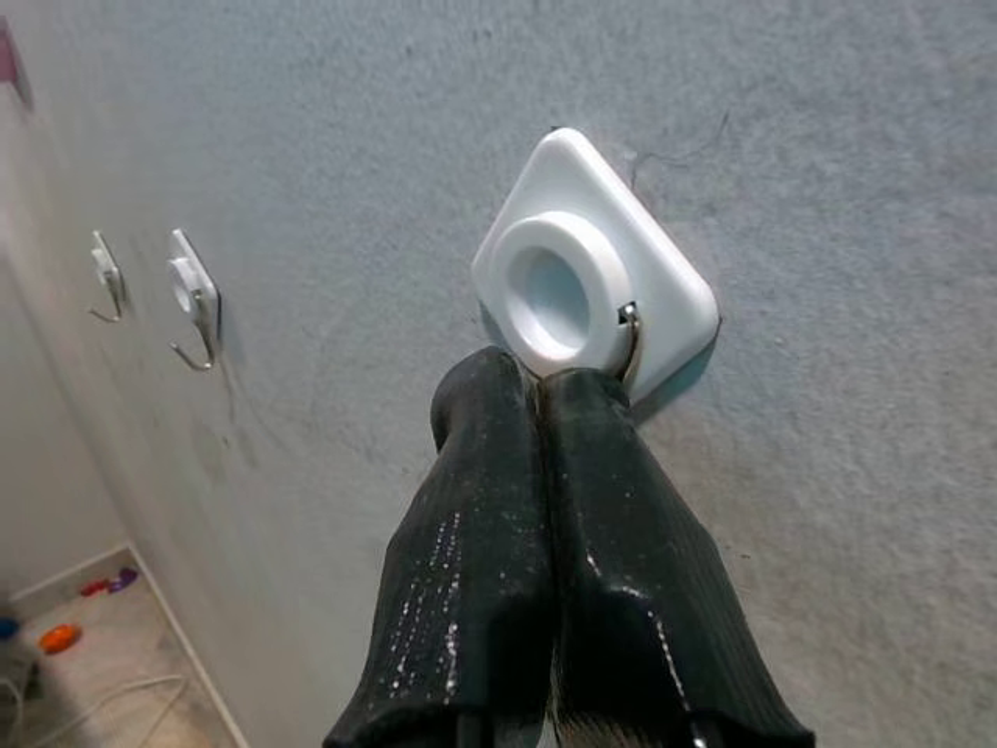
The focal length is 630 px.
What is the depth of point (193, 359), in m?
0.42
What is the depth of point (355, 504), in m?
0.28
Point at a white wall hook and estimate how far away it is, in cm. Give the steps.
Position in the image: (583, 284)
Edges: (509, 197), (663, 381)
Size in the image = √((663 − 509)² + (381 − 197)²) = 240 px
Real size ≈ 4.8 cm
Depth = focal length × real size / size in the image = 630 × 4.8 / 240 = 12.6 cm
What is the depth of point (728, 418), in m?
0.11
